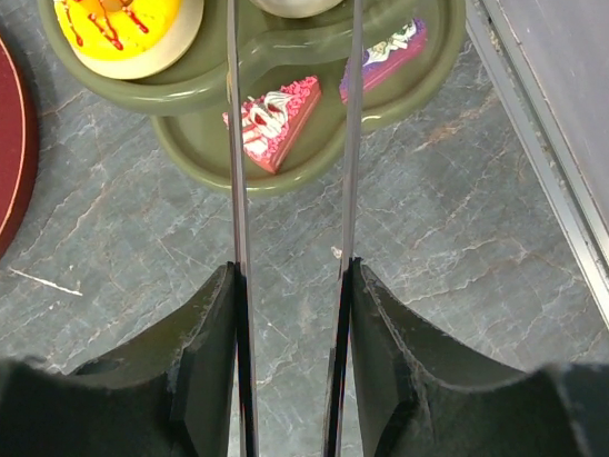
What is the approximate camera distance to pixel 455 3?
1.108 ft

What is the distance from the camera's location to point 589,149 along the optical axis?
34.8cm

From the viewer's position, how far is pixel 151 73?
0.738 ft

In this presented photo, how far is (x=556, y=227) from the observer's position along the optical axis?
12.96 inches

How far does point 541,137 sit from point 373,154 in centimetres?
11.8

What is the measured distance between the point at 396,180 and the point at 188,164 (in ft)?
0.500

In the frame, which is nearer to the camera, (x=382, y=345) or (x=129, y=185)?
(x=382, y=345)

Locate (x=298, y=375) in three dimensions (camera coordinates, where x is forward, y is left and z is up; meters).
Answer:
(0.343, 0.004, -0.104)

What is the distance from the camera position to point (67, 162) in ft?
1.256

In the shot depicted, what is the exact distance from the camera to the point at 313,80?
1.077 feet

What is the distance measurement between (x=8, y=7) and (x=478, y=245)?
0.432m

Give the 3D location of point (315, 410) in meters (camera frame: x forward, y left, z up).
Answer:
(0.339, -0.007, -0.128)

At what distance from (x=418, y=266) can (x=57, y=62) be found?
13.14 inches

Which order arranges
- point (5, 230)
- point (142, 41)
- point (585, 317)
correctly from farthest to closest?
point (5, 230) > point (585, 317) > point (142, 41)

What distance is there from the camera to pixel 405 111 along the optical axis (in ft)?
1.113

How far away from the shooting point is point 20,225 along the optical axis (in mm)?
383

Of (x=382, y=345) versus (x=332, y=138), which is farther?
(x=332, y=138)

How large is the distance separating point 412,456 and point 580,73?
0.333 meters

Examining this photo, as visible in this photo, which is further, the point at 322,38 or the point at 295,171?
the point at 295,171

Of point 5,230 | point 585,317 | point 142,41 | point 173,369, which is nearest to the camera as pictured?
point 173,369

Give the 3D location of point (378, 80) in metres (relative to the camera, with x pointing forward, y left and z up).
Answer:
(0.343, -0.053, 0.106)

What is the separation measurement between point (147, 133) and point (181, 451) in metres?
0.341

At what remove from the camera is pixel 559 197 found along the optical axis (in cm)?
33.0
